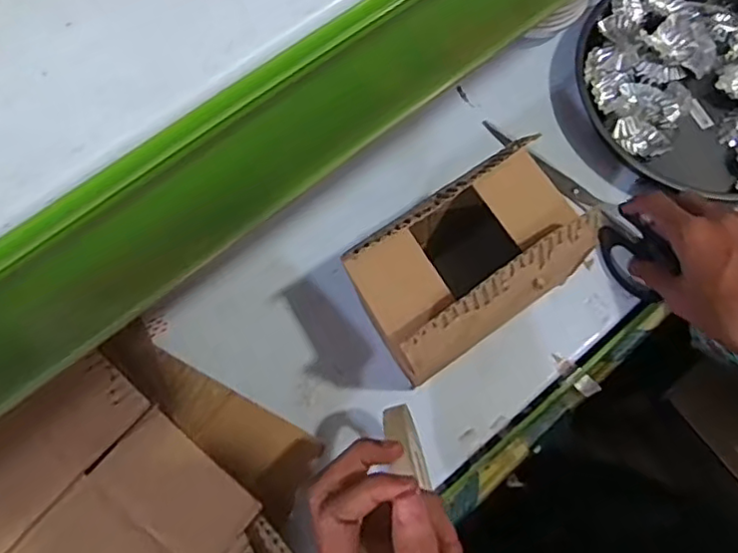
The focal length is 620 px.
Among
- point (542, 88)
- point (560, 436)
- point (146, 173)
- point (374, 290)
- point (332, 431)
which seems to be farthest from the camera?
point (560, 436)

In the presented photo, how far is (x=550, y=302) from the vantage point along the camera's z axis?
456 millimetres

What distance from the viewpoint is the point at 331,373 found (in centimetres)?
46.7

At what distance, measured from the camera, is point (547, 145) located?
0.495m

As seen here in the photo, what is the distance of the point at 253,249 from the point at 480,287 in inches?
9.50

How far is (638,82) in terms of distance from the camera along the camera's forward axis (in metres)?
0.492

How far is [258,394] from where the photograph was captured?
0.471 metres

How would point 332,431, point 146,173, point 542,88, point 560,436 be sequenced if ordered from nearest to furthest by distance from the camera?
point 146,173
point 332,431
point 542,88
point 560,436

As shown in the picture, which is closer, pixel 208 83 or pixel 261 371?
pixel 208 83

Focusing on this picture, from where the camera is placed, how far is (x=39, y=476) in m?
0.346

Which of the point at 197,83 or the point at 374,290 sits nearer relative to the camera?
the point at 197,83

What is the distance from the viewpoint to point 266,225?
1.638ft

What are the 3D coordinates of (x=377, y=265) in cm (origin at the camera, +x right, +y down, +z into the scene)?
(0.6, -0.8, 35.8)

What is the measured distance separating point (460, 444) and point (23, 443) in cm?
25.9

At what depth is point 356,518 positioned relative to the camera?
0.295 meters

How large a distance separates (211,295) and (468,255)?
199 millimetres

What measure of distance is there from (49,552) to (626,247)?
15.85 inches

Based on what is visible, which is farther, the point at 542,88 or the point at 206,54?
the point at 542,88

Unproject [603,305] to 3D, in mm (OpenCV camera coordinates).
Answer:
(177, 21, 454)

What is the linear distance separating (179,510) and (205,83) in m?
0.272

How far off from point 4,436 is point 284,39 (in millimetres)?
315

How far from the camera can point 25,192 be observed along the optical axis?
0.121 meters

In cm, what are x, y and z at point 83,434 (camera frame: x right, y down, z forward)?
(-14.4, 7.8, 35.1)
